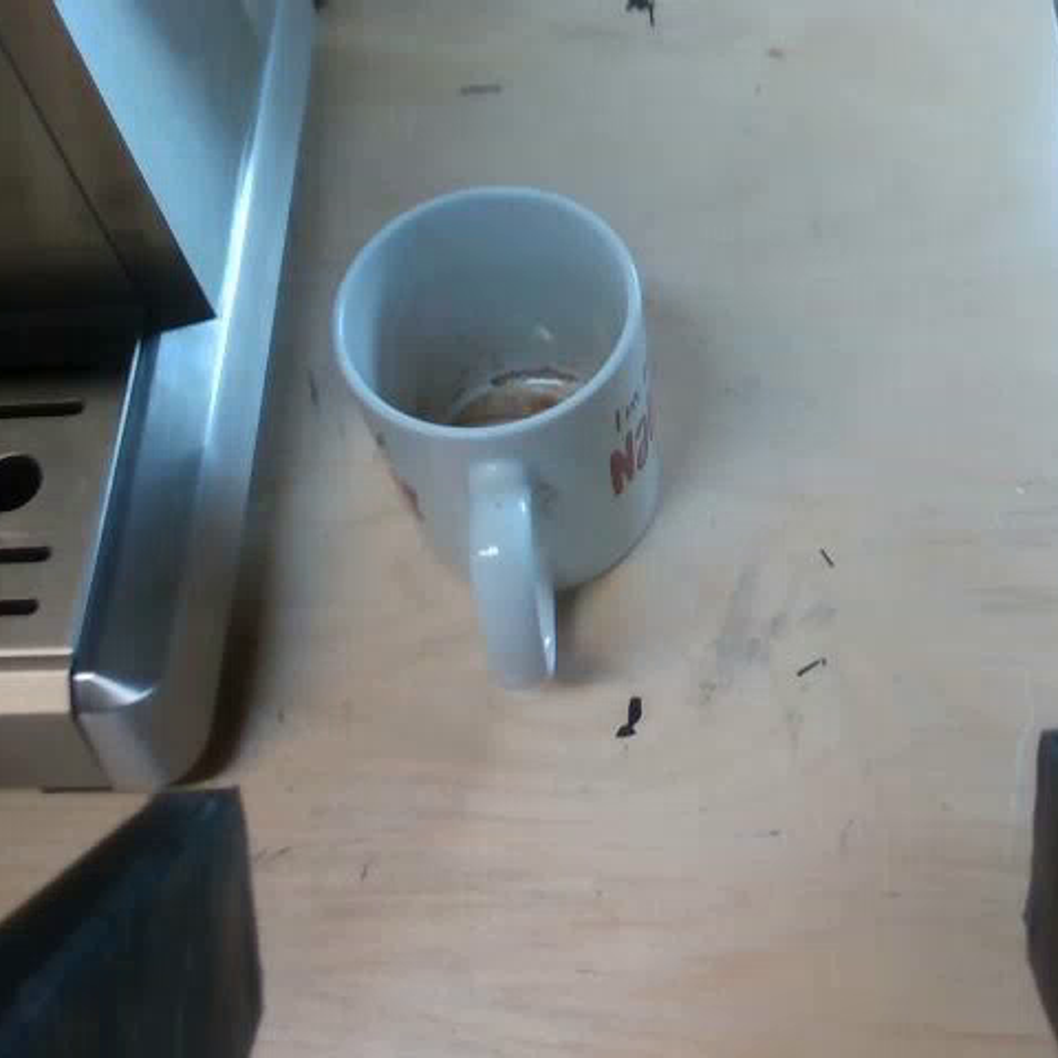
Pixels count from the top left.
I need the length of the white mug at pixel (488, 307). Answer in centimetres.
~12.0 cm
